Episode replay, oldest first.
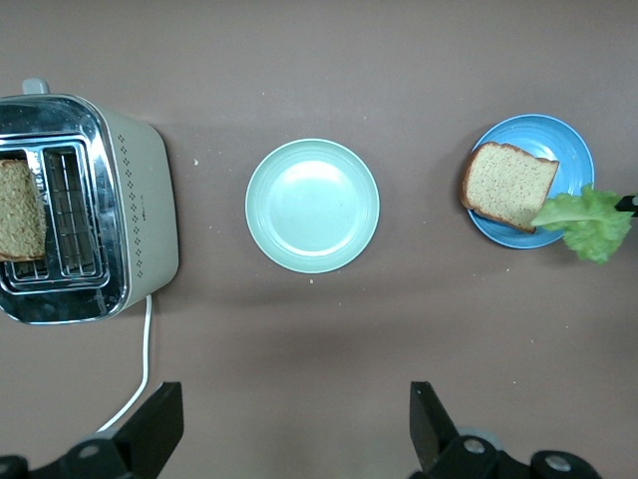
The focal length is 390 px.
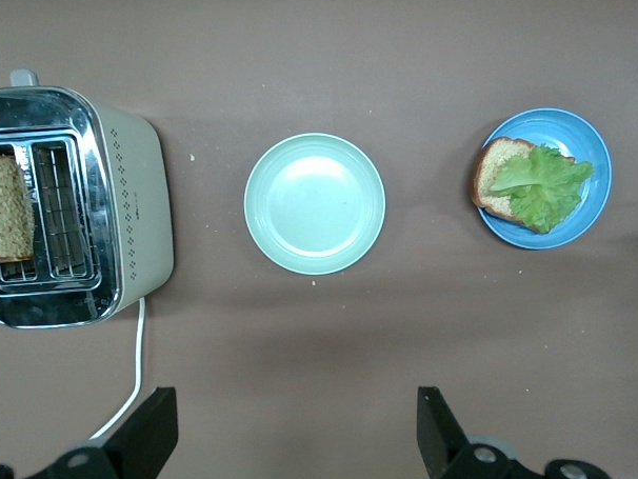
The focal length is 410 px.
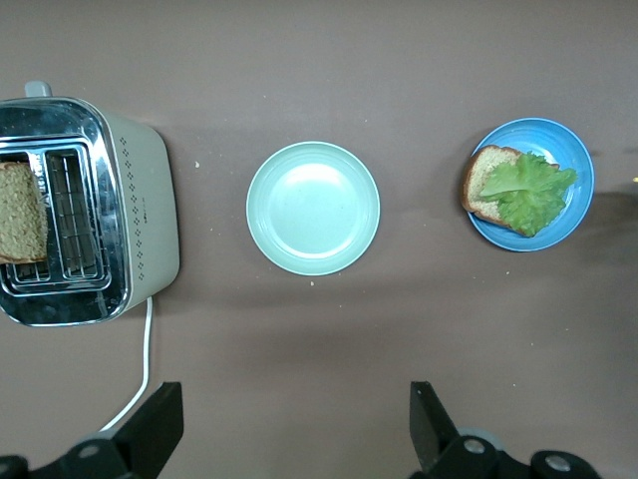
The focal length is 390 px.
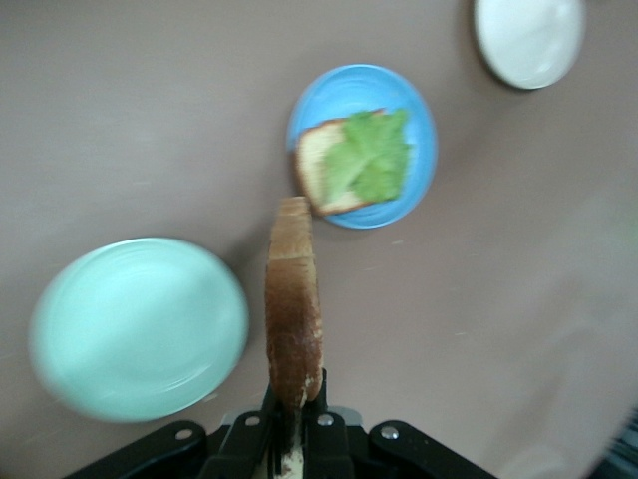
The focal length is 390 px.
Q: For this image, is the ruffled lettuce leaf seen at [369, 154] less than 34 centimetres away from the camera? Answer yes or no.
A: no
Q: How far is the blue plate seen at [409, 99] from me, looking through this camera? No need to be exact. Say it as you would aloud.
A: fifty centimetres
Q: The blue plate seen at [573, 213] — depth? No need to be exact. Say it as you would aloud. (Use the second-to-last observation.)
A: fifty-eight centimetres
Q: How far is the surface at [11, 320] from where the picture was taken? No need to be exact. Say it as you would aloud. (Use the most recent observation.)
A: forty centimetres
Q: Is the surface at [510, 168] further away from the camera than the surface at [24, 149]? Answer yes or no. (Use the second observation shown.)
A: yes
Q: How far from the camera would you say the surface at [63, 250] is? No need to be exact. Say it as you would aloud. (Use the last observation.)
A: forty-one centimetres
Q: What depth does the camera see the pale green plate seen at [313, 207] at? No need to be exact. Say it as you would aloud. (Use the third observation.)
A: fifty-nine centimetres
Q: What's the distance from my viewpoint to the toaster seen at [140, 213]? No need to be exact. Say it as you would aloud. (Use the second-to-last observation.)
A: forty-six centimetres
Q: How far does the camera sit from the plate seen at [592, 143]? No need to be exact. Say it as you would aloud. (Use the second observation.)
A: fifty-seven centimetres
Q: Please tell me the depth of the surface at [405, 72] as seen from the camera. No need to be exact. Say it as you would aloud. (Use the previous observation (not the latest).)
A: fifty-seven centimetres
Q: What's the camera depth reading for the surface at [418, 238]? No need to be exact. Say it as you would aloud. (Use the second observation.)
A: sixty centimetres
